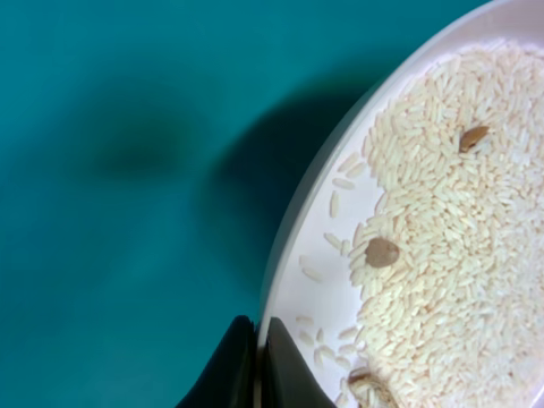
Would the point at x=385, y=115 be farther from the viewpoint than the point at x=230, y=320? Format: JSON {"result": false}
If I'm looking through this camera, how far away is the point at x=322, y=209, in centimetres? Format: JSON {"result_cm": 12.1}
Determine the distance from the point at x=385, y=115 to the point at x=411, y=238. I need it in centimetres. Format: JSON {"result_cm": 4.4}
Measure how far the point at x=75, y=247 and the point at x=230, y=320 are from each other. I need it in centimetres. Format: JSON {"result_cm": 7.8}
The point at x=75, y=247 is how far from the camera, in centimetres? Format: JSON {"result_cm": 15.0}
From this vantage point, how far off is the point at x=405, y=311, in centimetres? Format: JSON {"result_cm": 13.4}
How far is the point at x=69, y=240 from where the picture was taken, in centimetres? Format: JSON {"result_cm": 14.9}
